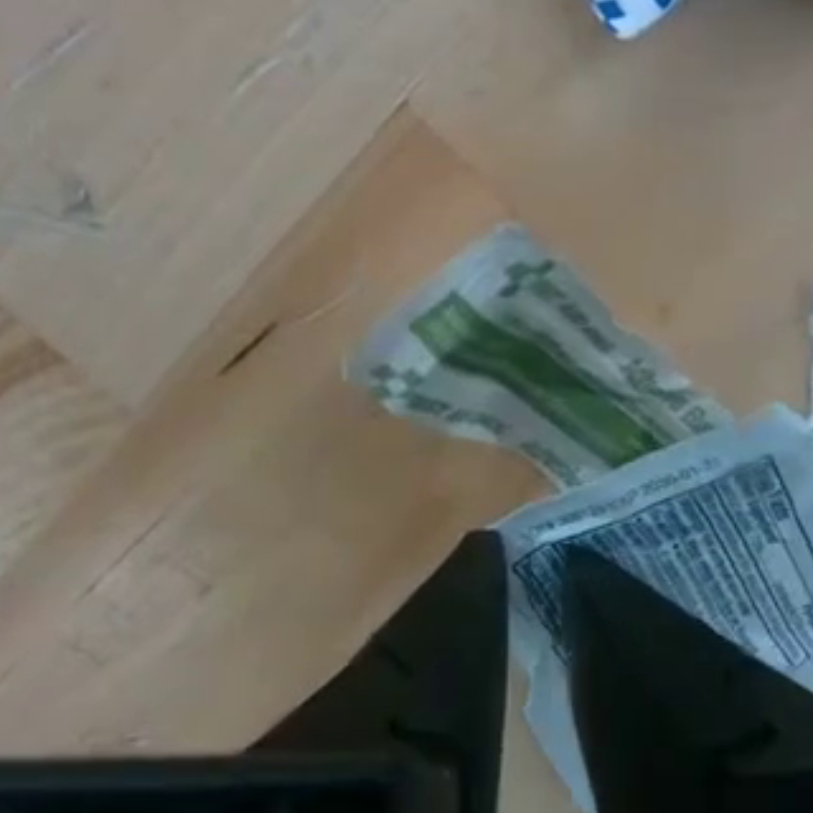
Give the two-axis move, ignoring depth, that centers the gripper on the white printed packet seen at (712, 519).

Move the gripper 1.7 cm to the right and 1.7 cm up.

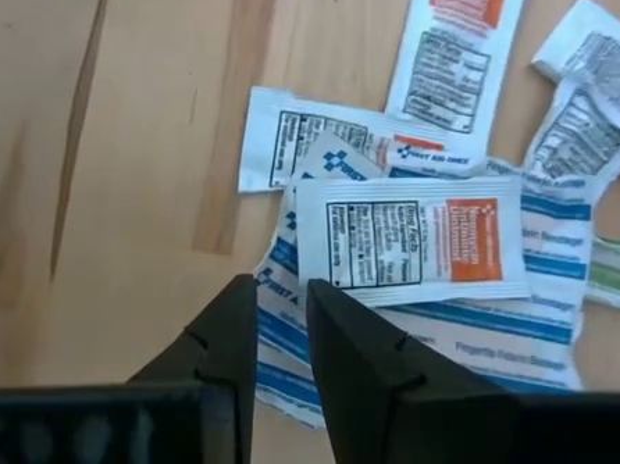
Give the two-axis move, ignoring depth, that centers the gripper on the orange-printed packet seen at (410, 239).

Move the gripper 3.3 cm to the right and 0.9 cm up.

